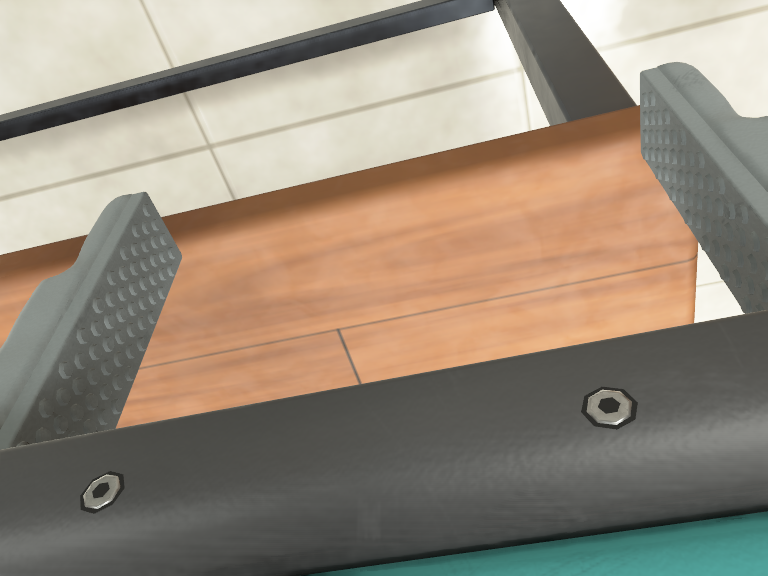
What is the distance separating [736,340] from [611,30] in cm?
125.6

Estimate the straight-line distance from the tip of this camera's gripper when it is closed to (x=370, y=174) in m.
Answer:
0.36

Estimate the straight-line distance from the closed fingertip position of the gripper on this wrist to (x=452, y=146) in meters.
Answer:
1.19

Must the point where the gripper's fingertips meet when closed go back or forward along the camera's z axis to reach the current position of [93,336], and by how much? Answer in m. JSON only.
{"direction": "back", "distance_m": 0.029}

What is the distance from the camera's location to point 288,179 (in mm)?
1354

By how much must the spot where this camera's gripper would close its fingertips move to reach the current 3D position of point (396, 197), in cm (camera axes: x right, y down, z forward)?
(0.8, -4.0, 33.0)

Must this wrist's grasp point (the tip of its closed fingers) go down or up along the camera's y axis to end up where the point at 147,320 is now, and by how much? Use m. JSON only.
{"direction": "down", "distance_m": 0.034}

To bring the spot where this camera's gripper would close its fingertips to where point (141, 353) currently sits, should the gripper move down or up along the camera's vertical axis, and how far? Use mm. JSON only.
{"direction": "down", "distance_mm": 40}

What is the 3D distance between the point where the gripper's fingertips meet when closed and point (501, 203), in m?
0.34

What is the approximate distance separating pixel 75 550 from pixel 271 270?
0.46 meters

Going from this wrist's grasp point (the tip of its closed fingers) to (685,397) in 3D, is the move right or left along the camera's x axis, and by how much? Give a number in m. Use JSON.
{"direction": "right", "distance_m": 0.025}

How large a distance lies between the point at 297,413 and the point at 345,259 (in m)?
0.45

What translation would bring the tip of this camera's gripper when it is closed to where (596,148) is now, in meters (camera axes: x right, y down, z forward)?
(0.147, -0.071, 0.308)

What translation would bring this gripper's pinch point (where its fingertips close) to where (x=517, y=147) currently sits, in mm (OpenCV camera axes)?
(96, -75, 326)

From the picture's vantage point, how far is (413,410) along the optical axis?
65 millimetres

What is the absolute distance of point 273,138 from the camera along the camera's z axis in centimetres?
129.6

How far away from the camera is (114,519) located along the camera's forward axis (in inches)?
2.51

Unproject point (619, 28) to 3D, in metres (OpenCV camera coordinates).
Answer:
(0.417, -0.460, 1.166)

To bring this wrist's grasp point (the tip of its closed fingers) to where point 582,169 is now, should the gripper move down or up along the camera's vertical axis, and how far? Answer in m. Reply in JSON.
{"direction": "up", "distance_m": 0.057}

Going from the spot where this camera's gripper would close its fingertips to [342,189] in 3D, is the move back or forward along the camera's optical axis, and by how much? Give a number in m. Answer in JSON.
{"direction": "forward", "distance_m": 0.345}
